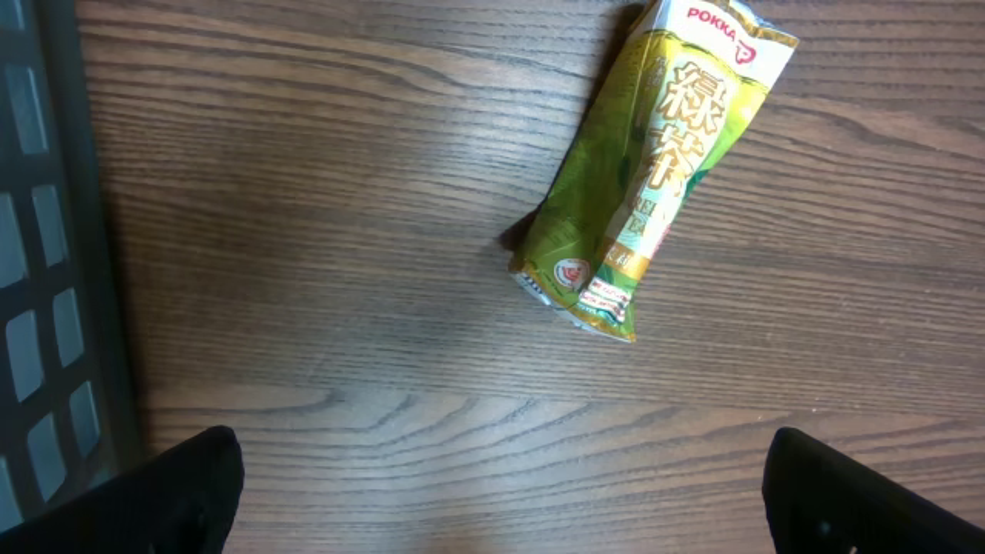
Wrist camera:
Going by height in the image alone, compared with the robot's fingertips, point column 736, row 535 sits lower.
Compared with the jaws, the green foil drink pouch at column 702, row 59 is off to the right.
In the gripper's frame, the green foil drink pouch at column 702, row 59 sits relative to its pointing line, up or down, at 2.6 inches up.
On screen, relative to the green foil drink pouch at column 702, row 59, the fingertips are lower.
